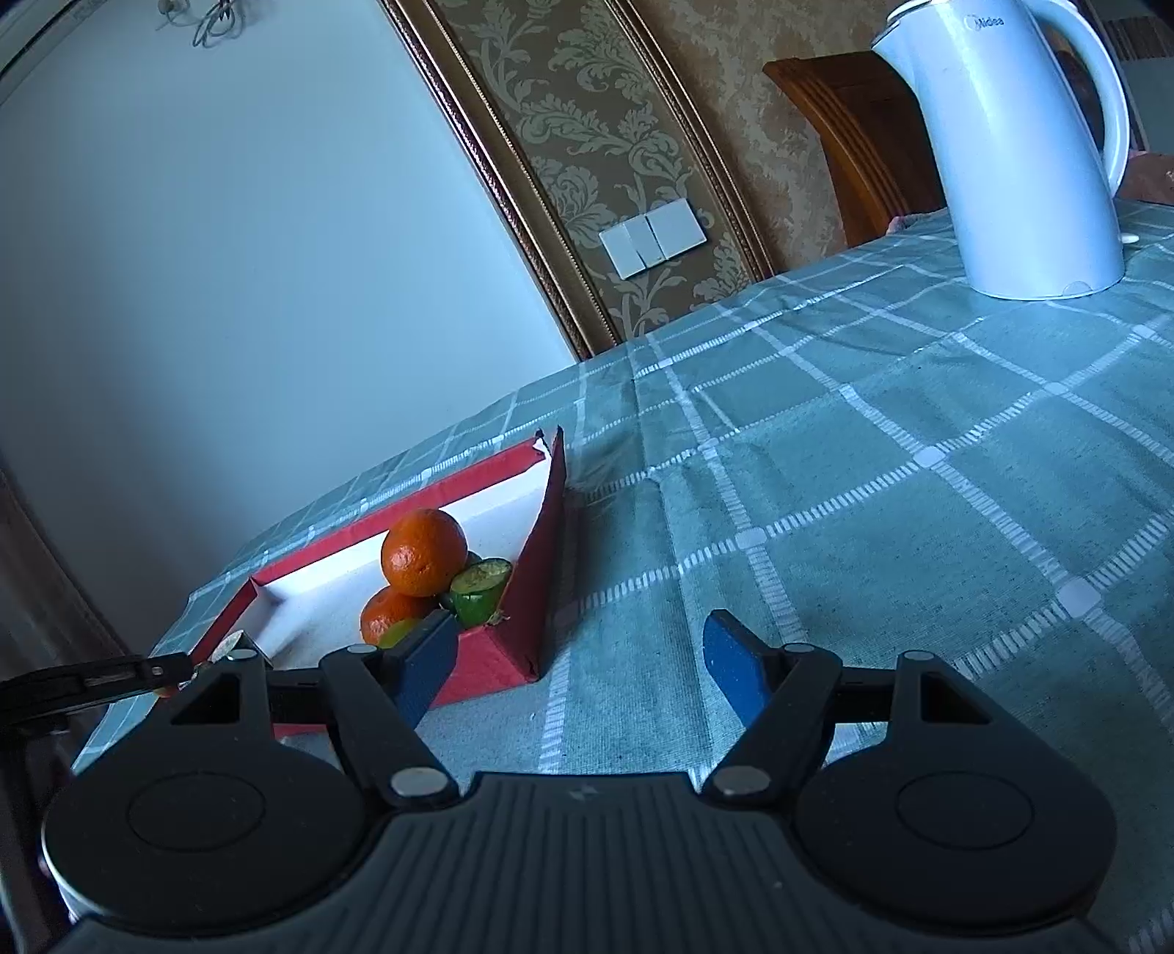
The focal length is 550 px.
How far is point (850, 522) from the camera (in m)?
0.206
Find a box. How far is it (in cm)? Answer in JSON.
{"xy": [299, 607], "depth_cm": 40.8}
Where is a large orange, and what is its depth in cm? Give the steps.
Pixel: (425, 548)
Edge pixels: (424, 509), (424, 596)
Apparent size = 596 − 509 = 87 px
Actual size ≈ 4.2 cm
Depth = focal length × actual size ÷ apparent size = 550 × 4.2 ÷ 87 = 26.6 cm
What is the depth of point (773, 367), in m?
0.387
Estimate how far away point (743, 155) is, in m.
0.900
